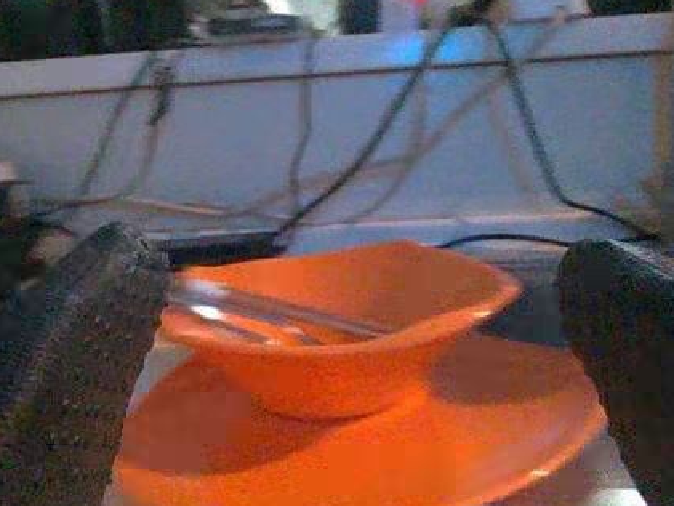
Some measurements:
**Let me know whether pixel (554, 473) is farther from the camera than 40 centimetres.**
nope

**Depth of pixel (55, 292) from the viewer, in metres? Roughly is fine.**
Maybe 0.08 metres.

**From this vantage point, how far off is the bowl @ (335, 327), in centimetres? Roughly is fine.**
Roughly 38 centimetres from the viewpoint.

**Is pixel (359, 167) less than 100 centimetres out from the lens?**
yep

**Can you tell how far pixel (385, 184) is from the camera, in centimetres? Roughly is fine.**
That's 71 centimetres.

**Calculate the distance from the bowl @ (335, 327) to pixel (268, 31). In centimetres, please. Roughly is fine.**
That's roughly 37 centimetres.

